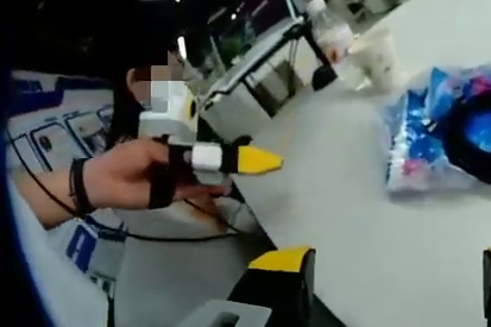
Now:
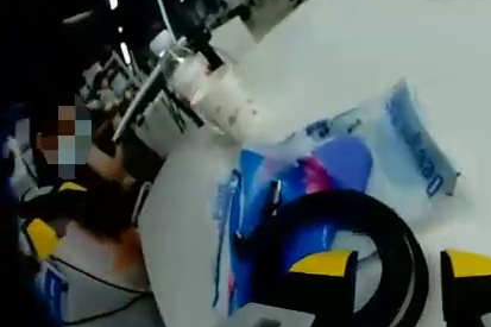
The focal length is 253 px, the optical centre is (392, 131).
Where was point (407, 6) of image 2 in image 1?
out of view
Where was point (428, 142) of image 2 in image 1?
out of view
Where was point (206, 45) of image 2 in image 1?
[311, 32]
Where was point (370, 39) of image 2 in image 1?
[481, 30]
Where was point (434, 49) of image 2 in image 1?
out of view
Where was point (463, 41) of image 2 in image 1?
out of view
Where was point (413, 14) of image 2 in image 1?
out of view
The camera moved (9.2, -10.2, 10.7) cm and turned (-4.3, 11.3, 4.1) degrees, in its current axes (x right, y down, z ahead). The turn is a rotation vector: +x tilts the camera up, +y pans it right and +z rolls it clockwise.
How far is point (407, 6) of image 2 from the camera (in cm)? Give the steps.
Same point in image 1: out of view, so can't triangulate
Depth: about 34.3 cm
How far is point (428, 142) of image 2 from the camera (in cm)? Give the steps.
Same point in image 1: out of view, so can't triangulate
Depth: about 13.9 cm
